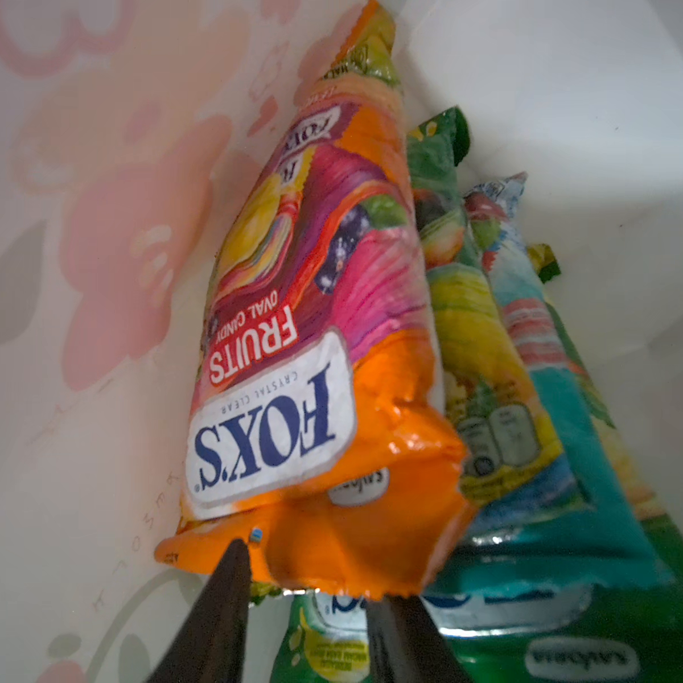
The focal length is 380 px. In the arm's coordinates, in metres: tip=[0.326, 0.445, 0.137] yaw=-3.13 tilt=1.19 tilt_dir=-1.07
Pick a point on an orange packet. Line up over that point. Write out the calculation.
Orange packet: at (301, 330)
Going straight down, the gripper lands at: (302, 557)
Gap right in the image ≈ 0.013 m
Gap up in the image ≈ 0.051 m
Image right, in the arm's axes = (cos(yaw), sin(yaw)) = (cos(-3.13), sin(-3.13)) = (-1.000, -0.012)
Image up, in the arm's axes = (-sin(yaw), cos(yaw)) = (0.012, -1.000)
Move = gap right × image right + gap up × image up = 0.013 × (-1.000, -0.012) + 0.051 × (0.012, -1.000) = (-0.012, -0.051) m
Goal = tip + move = (0.326, 0.445) + (-0.012, -0.051) = (0.314, 0.394) m
Distance to move = √((-0.012)² + (-0.051)²) = 0.052 m
Already lined up (within 0.02 m)? 0.052 ≥ 0.02, so no
